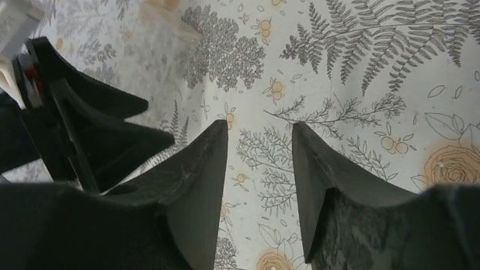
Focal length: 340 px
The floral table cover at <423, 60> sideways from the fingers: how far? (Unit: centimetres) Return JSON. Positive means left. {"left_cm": -12}
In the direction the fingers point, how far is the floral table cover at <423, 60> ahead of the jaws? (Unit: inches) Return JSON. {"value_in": 3}
